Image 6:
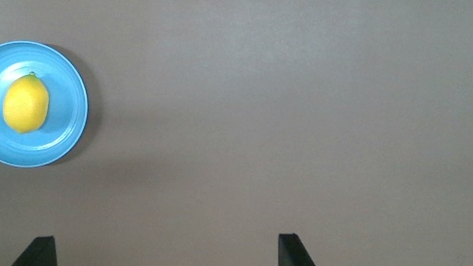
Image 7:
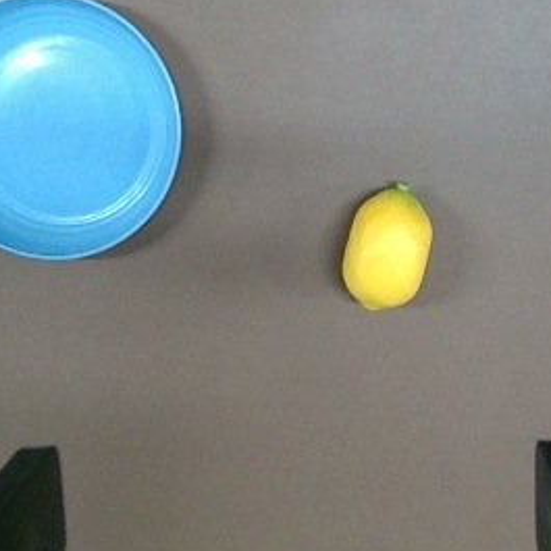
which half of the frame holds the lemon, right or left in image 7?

Right.

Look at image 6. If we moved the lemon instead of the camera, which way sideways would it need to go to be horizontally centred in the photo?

Right.

